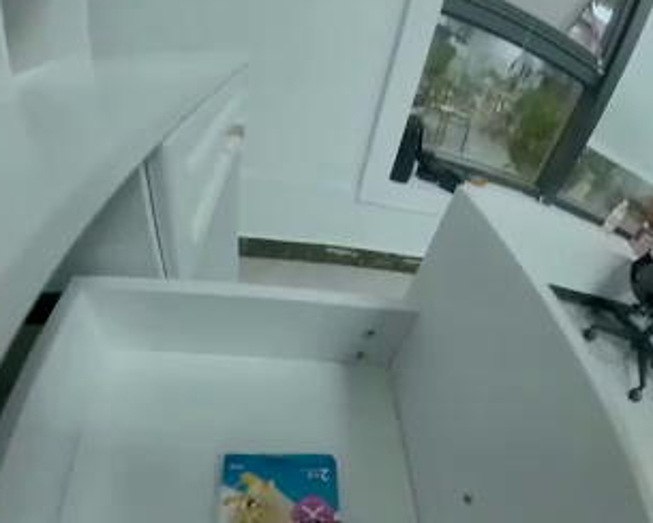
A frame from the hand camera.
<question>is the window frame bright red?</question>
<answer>no, it's dark grey</answer>
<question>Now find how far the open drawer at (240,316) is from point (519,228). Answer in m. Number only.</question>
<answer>1.48</answer>
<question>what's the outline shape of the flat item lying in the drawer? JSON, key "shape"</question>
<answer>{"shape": "rectangular"}</answer>
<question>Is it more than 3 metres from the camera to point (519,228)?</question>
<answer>No</answer>
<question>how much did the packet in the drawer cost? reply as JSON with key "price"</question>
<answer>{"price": "can't tell from the photo"}</answer>
